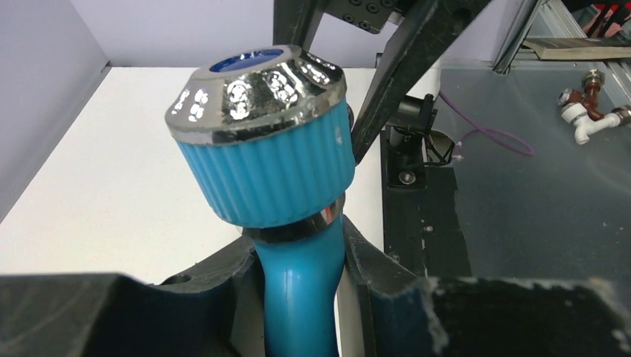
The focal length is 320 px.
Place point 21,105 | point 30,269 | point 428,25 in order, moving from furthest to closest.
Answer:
point 21,105 > point 30,269 > point 428,25

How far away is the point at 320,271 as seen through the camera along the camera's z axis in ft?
0.30

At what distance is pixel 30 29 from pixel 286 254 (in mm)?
895

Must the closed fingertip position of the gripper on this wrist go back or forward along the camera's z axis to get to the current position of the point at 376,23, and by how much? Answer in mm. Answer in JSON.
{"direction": "forward", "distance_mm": 29}

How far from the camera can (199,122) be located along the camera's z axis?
0.07m

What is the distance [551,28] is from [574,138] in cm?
47.0

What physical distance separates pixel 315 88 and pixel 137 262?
0.57m

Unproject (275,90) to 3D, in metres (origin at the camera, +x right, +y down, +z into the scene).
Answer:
(-0.010, -0.020, 0.072)

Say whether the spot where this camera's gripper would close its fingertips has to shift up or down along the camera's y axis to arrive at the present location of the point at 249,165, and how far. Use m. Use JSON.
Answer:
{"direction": "up", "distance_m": 0.020}

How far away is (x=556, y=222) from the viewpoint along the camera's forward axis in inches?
21.31

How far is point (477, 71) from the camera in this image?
774 mm

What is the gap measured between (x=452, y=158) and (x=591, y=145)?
0.28 meters

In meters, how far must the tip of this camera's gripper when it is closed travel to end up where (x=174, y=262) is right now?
0.46

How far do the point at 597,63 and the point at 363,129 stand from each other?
92.7cm

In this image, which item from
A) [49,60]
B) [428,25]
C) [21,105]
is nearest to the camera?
[428,25]

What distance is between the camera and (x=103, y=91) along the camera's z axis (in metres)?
0.79

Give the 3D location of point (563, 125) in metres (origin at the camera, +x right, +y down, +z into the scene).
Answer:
(0.506, -0.118, 0.663)

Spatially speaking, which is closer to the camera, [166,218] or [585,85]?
[166,218]

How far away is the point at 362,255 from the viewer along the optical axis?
92mm

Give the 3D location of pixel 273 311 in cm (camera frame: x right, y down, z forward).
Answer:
(-1.3, 3.7, 9.2)

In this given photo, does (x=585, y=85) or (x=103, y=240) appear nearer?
(x=103, y=240)

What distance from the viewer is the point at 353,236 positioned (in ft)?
0.35

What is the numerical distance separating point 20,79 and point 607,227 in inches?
44.60

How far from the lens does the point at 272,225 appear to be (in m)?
0.08

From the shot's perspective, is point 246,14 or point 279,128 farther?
point 246,14

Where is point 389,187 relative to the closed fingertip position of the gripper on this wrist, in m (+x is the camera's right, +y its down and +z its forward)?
(0.132, -0.007, 0.442)

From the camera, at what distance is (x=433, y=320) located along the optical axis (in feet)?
0.10
